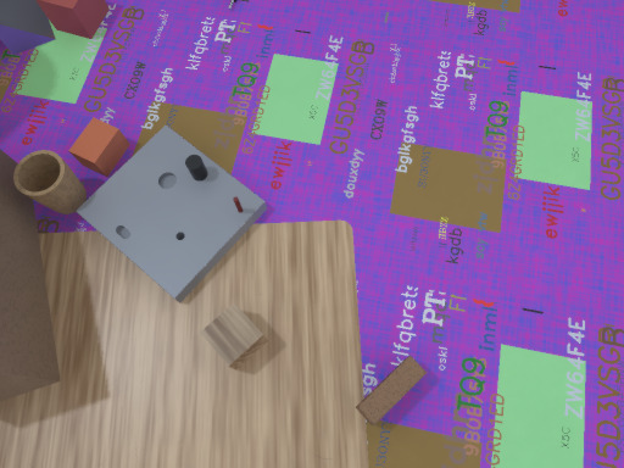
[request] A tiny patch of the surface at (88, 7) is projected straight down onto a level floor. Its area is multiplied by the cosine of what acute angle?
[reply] 90 deg
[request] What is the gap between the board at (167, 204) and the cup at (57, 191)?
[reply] 0.3 inches
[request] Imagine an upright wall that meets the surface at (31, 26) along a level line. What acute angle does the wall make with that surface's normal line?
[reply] 46 deg
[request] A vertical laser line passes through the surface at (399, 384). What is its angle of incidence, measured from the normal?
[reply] 0 deg
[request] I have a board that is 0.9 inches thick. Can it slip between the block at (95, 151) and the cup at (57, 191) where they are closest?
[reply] No
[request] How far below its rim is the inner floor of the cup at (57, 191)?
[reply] 2.0 inches
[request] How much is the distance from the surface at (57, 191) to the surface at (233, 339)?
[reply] 8.4 inches
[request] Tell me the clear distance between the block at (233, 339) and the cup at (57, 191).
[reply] 7.4 inches
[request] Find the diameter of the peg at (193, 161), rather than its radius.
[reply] 0.6 inches
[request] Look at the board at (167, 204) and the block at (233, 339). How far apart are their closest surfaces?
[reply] 1.8 inches
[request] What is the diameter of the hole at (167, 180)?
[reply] 0.7 inches
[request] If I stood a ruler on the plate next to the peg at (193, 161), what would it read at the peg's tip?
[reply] 1.0 inches
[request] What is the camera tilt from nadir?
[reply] 20 deg
